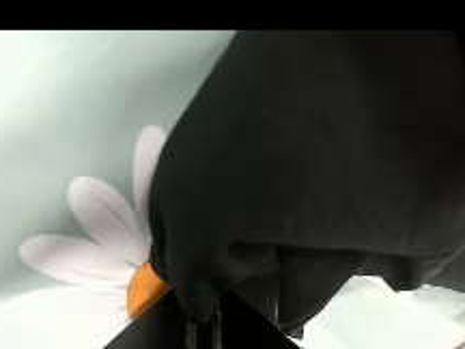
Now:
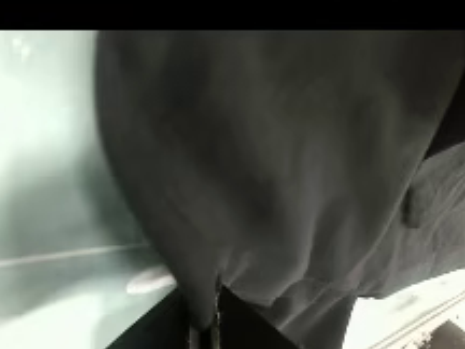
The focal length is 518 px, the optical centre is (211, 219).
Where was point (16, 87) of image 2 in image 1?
out of view
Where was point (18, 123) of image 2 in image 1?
out of view
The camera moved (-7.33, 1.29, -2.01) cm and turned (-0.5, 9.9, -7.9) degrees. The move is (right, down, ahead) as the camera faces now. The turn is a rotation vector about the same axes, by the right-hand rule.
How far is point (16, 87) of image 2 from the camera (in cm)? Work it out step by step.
Match in image 1: out of view, so can't triangulate
Depth by eye ≈ 9.5 cm
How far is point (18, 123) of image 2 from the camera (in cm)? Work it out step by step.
Match in image 1: out of view, so can't triangulate
Depth by eye ≈ 10.0 cm
